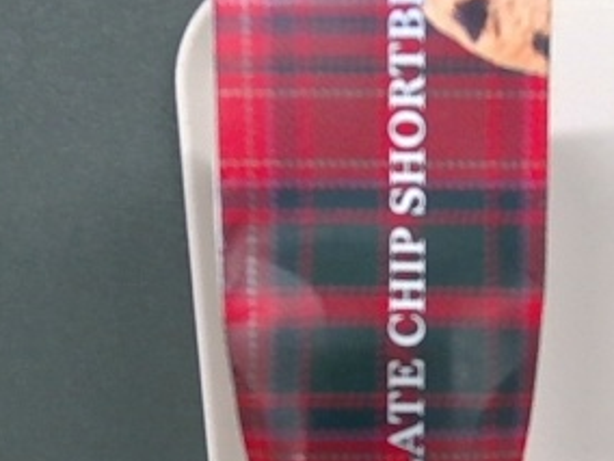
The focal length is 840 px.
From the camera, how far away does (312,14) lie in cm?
10.1

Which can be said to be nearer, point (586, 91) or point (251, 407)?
point (251, 407)

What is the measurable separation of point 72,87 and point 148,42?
2.8 cm

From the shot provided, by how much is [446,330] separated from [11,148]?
22.3cm

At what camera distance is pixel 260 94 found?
10.1 cm

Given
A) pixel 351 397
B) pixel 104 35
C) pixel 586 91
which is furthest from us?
pixel 104 35

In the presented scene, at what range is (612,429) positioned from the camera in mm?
266

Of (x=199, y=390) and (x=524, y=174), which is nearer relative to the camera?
(x=524, y=174)

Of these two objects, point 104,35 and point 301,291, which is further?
point 104,35

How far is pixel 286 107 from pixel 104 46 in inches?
7.82

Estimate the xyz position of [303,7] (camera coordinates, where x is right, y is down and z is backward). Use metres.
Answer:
(0.000, -0.025, -0.101)

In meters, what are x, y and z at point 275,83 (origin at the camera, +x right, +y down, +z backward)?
(-0.003, -0.016, -0.101)

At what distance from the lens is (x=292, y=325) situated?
0.326ft

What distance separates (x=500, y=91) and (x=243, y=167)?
0.102ft

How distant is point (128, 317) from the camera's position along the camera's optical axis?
0.940 ft

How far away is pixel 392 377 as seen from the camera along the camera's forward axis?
97mm

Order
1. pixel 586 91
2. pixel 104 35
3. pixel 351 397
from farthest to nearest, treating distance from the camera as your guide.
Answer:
pixel 104 35, pixel 586 91, pixel 351 397

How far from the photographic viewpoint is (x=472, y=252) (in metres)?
0.098

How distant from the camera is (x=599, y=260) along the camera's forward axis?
10.46 inches

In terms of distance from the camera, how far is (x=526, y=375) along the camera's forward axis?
98 millimetres

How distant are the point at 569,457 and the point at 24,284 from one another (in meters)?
0.187

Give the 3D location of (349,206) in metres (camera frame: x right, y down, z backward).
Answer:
(0.005, -0.003, -0.099)

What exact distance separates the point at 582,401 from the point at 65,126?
0.617 ft
